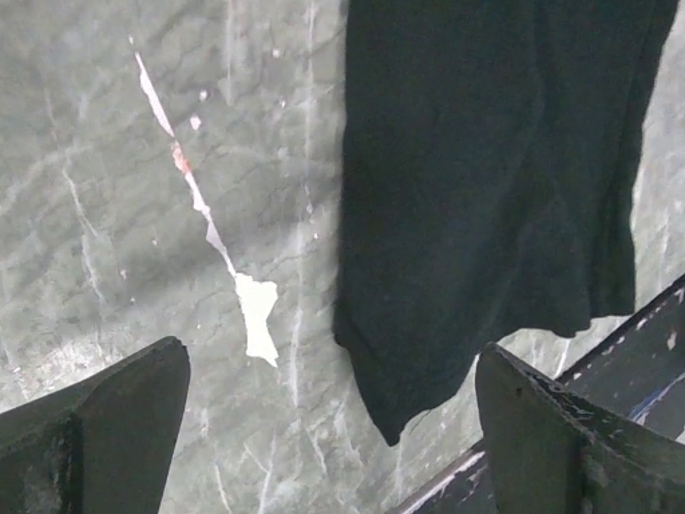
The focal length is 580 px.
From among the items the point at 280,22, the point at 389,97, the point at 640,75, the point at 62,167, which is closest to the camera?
the point at 62,167

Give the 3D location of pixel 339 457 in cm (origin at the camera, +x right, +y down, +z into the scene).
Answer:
(-0.1, 8.6, 24.4)

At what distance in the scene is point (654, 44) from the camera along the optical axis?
29.4 cm

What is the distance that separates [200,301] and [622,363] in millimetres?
267

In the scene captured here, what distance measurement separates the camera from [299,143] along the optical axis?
8.05 inches

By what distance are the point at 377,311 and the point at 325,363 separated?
30mm

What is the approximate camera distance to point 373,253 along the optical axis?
0.230 metres

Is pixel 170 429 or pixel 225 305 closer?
pixel 170 429

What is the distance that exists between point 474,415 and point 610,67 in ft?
0.596

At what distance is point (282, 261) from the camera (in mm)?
211

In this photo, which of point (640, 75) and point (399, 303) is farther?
point (640, 75)

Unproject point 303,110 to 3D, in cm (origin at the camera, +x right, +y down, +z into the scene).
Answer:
(-1.4, -5.1, 20.3)

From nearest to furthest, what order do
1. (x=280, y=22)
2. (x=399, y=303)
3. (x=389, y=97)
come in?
1. (x=280, y=22)
2. (x=389, y=97)
3. (x=399, y=303)

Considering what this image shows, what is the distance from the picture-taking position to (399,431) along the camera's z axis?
257 mm

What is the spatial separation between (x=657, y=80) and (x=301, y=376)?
241 millimetres

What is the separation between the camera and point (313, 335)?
0.225 metres

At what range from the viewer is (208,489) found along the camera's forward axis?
214 mm

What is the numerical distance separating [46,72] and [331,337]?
132mm

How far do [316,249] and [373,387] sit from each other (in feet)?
0.224

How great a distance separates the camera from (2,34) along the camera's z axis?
0.506ft

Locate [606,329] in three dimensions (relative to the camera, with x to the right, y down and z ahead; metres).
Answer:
(0.153, 0.042, 0.329)

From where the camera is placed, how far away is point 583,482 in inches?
3.01

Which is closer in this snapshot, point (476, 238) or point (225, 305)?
point (225, 305)
